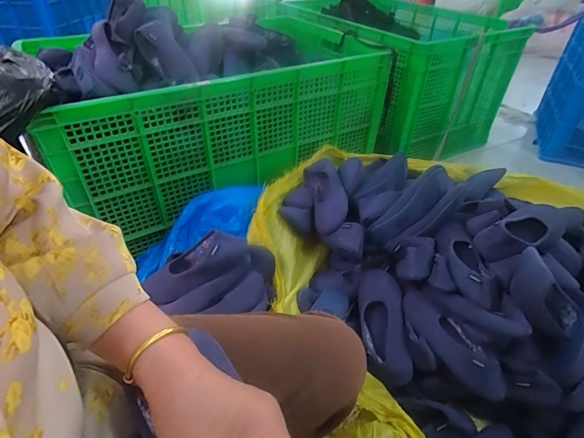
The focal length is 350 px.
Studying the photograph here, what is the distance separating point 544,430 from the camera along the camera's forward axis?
2.238 ft

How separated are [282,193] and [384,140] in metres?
0.819

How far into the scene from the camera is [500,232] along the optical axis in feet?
2.435

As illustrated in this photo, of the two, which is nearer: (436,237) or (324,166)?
(436,237)

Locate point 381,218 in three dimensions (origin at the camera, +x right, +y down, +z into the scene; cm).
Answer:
(22.9, -0.1, 88.7)

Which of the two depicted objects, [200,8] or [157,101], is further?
[200,8]

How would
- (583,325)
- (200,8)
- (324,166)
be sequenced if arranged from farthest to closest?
(200,8), (324,166), (583,325)

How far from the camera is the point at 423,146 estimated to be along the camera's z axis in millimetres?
1524

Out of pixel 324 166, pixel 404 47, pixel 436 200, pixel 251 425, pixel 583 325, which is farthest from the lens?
pixel 404 47

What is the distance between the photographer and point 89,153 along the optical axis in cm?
81.2

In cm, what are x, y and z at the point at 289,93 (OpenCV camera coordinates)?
(-0.6, -36.2, 100.4)

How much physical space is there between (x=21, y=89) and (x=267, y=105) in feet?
1.829

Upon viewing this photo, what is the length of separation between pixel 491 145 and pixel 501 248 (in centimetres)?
139.7

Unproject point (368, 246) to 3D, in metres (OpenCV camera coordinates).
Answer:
(0.202, 0.074, 0.921)

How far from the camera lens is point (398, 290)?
82.2cm

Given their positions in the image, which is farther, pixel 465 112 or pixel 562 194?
pixel 465 112

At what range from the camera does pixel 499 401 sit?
66.5 centimetres

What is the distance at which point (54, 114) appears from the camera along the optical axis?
27.74 inches

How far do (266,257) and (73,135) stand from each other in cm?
51.0

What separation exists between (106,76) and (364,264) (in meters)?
0.826

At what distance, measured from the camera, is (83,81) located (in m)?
0.920

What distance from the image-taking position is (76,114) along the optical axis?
2.406 ft

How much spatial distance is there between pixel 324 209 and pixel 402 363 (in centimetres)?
41.6
